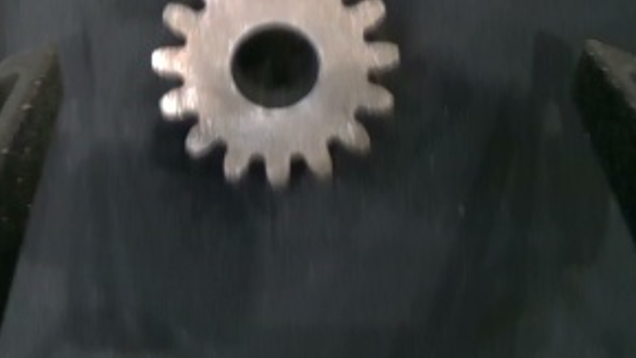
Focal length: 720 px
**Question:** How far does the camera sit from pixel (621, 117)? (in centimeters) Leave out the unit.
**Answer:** 11.4

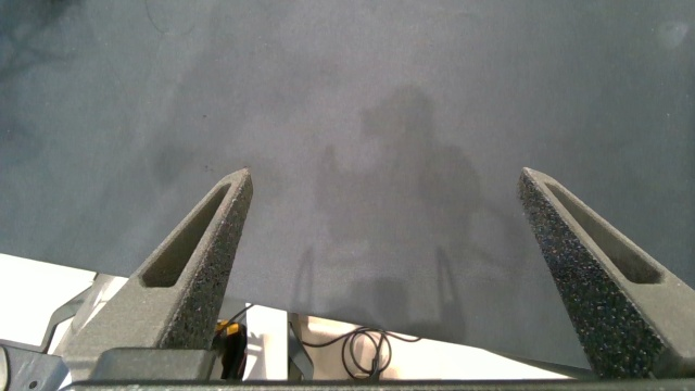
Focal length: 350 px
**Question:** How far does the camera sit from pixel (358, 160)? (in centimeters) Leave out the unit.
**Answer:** 29.0

